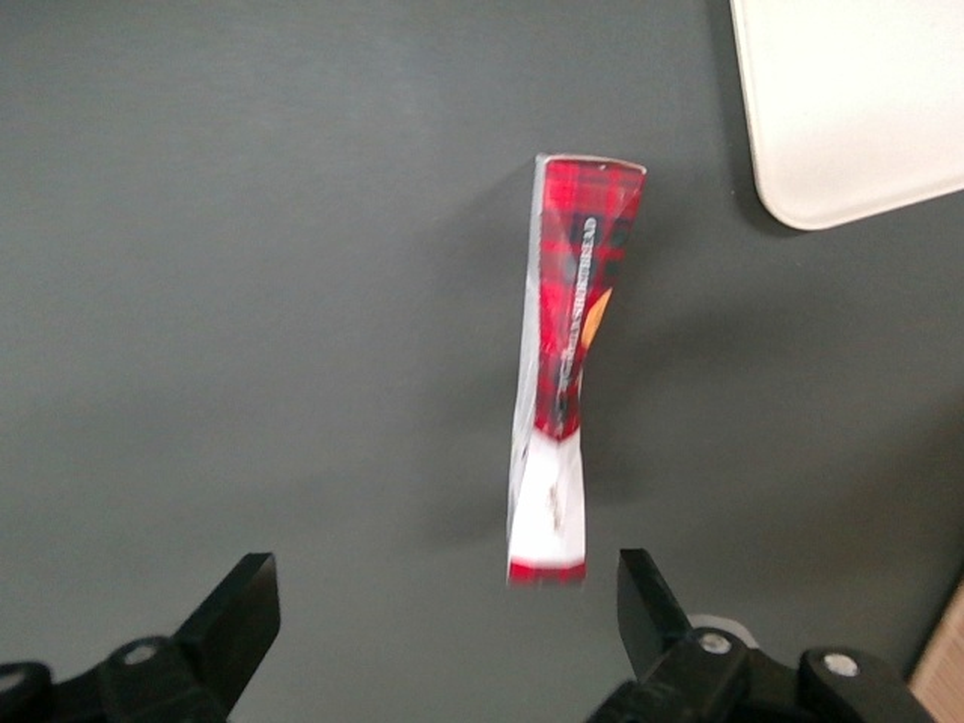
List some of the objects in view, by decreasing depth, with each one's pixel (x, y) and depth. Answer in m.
- white plastic tray: [854, 109]; 0.308 m
- red plaid snack packet: [585, 210]; 0.223 m

